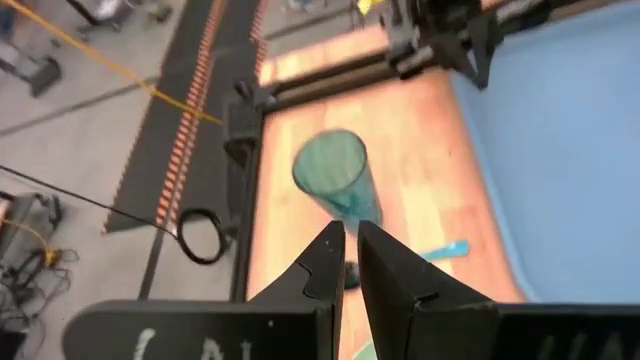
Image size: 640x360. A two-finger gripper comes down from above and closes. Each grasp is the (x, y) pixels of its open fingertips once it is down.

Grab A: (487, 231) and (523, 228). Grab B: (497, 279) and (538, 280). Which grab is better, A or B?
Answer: A

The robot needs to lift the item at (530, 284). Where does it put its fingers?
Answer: [[486, 221], [515, 215]]

